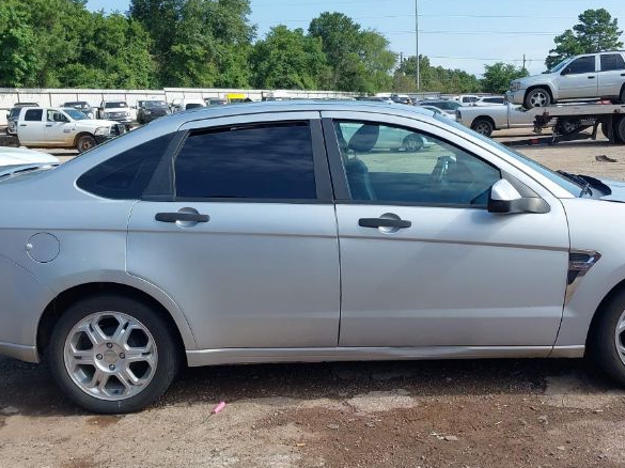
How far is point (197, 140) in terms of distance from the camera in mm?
4204

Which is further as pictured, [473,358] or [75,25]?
[75,25]

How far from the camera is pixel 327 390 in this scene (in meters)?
4.30

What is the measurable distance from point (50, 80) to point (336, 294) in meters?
62.5

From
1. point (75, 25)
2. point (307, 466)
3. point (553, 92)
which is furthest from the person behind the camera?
point (75, 25)

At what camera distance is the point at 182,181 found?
4115mm

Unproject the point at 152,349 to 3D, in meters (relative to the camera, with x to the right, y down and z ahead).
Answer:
(-0.88, 0.64, 4.06)

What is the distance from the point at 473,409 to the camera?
12.9ft

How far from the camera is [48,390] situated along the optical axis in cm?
457

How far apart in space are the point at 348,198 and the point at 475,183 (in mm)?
726

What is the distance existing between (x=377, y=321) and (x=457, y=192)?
2.78 ft

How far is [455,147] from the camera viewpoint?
159 inches

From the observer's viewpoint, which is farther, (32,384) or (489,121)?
(489,121)

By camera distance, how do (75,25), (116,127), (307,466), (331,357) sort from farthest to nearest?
(75,25)
(116,127)
(331,357)
(307,466)

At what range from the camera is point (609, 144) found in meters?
21.0

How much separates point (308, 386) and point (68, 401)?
1.41 meters

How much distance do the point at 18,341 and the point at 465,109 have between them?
22.7 m

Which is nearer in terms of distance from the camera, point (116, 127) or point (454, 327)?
point (454, 327)

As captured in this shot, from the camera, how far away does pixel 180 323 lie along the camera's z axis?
13.2 feet

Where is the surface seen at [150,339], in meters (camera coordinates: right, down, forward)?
(-0.89, 0.58, 4.05)

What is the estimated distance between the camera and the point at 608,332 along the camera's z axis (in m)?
3.92

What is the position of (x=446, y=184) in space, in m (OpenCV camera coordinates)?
(0.76, -0.28, 4.03)

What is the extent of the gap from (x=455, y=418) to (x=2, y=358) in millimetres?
3222
